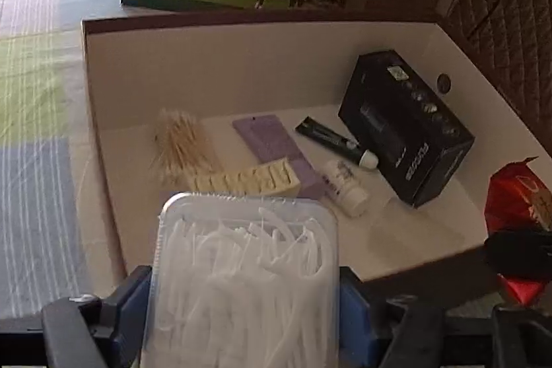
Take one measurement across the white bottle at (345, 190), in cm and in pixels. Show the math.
Physical span ≈ 5.4 cm
Edges: (325, 163), (362, 213)
Span in the image = √((362 − 325)² + (213 − 163)²) = 62 px
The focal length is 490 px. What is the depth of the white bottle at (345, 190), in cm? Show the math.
Distance from the camera = focal length × physical span ÷ span in the image = 490 × 5.4 ÷ 62 = 42.7 cm
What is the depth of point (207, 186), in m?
0.356
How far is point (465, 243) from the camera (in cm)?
41.5
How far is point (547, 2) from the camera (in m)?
0.671
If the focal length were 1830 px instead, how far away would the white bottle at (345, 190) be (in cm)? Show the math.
Distance from the camera = focal length × physical span ÷ span in the image = 1830 × 5.4 ÷ 62 = 159.4 cm
